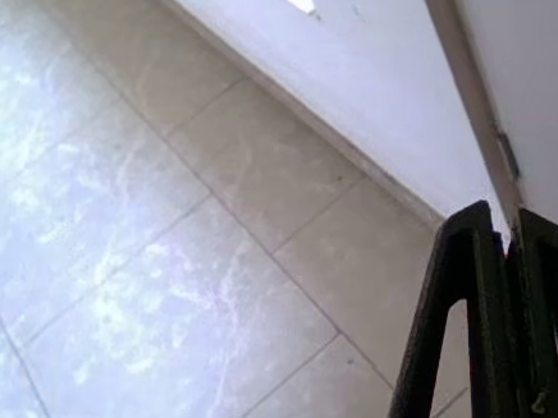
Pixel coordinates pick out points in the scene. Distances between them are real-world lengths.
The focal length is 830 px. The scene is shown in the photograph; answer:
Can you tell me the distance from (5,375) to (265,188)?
0.754 metres

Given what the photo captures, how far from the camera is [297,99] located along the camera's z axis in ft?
6.649

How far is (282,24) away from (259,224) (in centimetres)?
49.1

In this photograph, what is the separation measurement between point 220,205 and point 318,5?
769mm

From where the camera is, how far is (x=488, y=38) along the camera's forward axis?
0.991 meters

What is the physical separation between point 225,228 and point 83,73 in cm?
95.6

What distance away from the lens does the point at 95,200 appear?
91.37 inches

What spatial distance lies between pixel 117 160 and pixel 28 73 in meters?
0.674

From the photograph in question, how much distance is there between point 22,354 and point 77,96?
0.874 meters

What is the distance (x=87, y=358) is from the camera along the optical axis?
6.531 feet

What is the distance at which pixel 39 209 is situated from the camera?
2417 mm

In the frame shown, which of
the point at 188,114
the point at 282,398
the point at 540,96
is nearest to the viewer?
the point at 540,96

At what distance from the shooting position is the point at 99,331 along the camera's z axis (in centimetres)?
202.3

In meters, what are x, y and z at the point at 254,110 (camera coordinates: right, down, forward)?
(-0.056, -0.250, 2.219)

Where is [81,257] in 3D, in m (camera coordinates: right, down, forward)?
(-0.484, 0.128, 2.213)

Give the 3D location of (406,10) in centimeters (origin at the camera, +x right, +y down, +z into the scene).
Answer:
(16.4, -25.2, 106.8)

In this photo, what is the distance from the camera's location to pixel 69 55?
2.817m

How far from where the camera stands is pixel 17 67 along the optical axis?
2.916m

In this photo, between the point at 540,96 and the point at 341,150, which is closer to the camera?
the point at 540,96

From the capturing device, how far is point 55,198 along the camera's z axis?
2.403 m

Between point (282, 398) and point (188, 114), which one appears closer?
point (282, 398)

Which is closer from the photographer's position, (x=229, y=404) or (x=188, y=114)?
(x=229, y=404)

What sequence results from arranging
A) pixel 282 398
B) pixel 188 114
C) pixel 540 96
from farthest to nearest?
pixel 188 114 > pixel 282 398 > pixel 540 96
